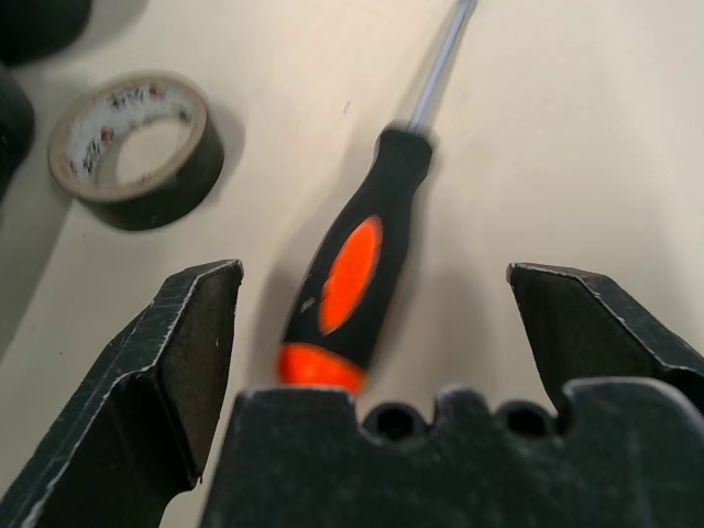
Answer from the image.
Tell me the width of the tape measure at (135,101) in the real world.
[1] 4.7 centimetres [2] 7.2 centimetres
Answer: 1
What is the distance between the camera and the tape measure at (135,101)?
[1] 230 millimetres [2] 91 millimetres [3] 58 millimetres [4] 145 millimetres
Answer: 4
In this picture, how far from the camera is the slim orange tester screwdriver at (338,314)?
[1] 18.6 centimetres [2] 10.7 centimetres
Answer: 2
